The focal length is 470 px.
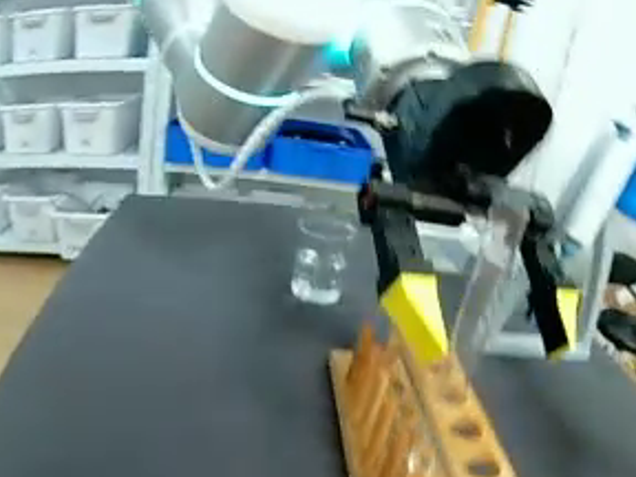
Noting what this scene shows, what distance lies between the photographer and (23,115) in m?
1.715

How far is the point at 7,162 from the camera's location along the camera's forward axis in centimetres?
177.2

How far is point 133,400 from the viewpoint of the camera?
0.334 meters

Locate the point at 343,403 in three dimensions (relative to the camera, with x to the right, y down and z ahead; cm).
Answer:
(1.9, 13.0, 35.4)

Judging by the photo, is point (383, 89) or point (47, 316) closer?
point (383, 89)

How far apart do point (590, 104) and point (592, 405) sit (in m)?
2.662

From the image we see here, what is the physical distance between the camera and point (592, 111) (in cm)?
246.7

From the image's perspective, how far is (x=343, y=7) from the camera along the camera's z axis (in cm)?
34.4

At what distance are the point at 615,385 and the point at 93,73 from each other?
2.451m

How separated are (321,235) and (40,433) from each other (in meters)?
0.360

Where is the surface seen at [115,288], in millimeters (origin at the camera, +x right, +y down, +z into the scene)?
(-226, 46, 486)

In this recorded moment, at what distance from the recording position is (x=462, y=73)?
242 mm

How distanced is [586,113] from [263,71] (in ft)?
9.119

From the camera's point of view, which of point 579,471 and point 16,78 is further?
point 16,78

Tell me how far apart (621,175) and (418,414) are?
0.281 metres

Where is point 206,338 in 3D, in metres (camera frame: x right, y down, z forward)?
(-0.107, 0.092, 0.429)

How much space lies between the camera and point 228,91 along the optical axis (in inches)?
14.35

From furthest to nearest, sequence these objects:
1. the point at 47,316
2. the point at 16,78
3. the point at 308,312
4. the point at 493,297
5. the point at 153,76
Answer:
the point at 16,78 > the point at 153,76 > the point at 308,312 > the point at 47,316 > the point at 493,297

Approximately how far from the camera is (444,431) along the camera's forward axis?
238mm

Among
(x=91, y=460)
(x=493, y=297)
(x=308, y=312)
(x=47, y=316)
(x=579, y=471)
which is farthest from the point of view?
(x=308, y=312)

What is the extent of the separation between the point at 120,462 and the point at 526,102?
0.342m

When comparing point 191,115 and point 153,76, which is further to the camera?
point 153,76

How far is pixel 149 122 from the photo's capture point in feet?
5.934
